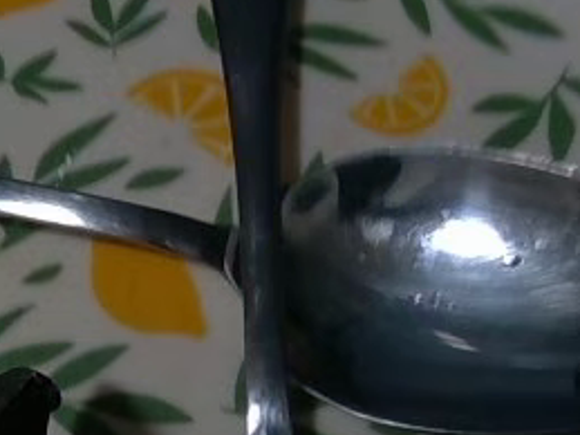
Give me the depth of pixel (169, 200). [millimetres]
135 mm, roughly.
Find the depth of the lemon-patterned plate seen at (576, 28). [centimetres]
The lemon-patterned plate seen at (576, 28) sits about 14.9 cm away.
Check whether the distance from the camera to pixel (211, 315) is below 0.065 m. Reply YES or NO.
NO
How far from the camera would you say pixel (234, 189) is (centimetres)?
Its depth is about 13.6 cm.
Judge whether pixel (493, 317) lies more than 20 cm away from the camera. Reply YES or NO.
NO
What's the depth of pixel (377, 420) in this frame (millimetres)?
Depth: 112 mm.
